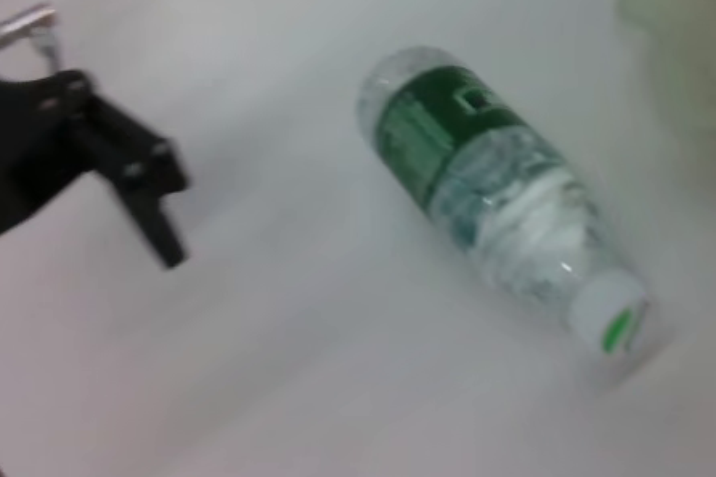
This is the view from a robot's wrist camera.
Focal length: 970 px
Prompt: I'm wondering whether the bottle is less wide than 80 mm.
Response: yep

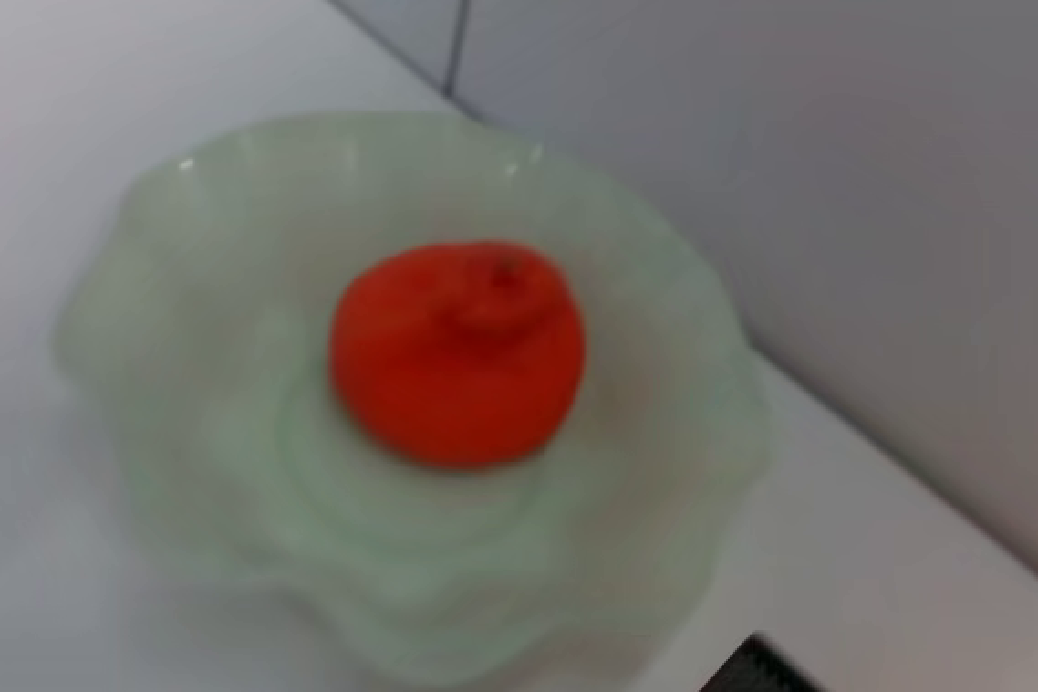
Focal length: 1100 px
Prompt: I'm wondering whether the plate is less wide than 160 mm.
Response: nope

